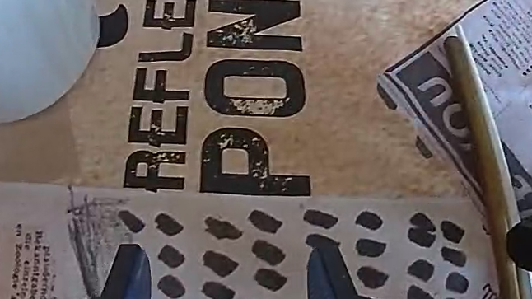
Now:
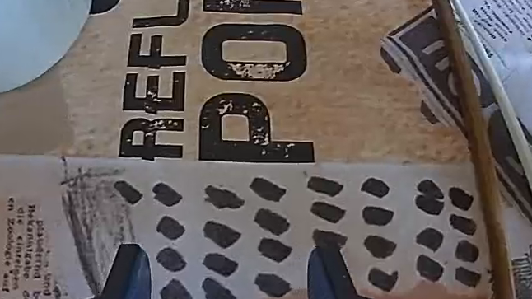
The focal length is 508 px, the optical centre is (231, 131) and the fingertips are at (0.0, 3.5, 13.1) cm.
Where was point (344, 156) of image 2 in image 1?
[339, 190]
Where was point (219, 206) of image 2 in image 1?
[218, 236]
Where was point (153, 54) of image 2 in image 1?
[157, 88]
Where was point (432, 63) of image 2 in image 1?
[428, 99]
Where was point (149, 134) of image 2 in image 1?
[152, 166]
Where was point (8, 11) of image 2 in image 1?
[18, 44]
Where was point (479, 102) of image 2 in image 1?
[473, 136]
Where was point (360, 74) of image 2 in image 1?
[356, 110]
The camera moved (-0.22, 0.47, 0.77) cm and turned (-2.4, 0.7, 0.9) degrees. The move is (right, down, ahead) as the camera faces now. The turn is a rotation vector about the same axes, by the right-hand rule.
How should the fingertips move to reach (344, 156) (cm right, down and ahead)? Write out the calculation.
In image 1: (339, 190)
Lens distortion: small
Without the rotation = (339, 190) rotated by (2.4, -0.7, -0.9) degrees = (333, 167)
Disparity in x = 333 − 344 = -11 px
Pixels from centre = 333 − 231 = 102 px
Depth = (focal length × move right − pixels from centre × move ahead) / disparity = (508 × (-0.22) − 102 × 0.77) / (-11) = (-111.76 − 78.54) / (-11) = -190.3 / (-11) = 17.3 cm
Right of the camera = (x − centre x) × depth / focal length = (344 − 231) × 17.3 / 508 = 3.8 cm
Down from the camera = (y − centre y) × depth / focal length = (156 − 131) × 17.3 / 508 = 0.9 cm
Offset = (right, down, depth) − fingertips = (3.8, 0.9, 17.3) − (0.0, 3.5, 13.1) = (3.8, -2.6, 4.2) cm
Would closing now pinch that exact spot? no
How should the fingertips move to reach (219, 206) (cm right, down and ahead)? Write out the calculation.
In image 1: (218, 236)
Lens distortion: small
Without the rotation = (218, 236) rotated by (2.4, -0.7, -0.9) degrees = (213, 214)
Disparity in y = 214 − 206 = 8 px, too small to triangulate
Depth ≈ 17.2 cm
Right of the camera = (x − centre x) × depth / focal length = (219 − 231) × 17.2 / 508 = -0.4 cm
Down from the camera = (y − centre y) × depth / focal length = (206 − 131) × 17.2 / 508 = 2.5 cm
Offset = (right, down, depth) − fingertips = (-0.4, 2.5, 17.2) − (0.0, 3.5, 13.1) = (-0.4, -1.0, 4.1) cm
Would closing now pinch that exact spot? no
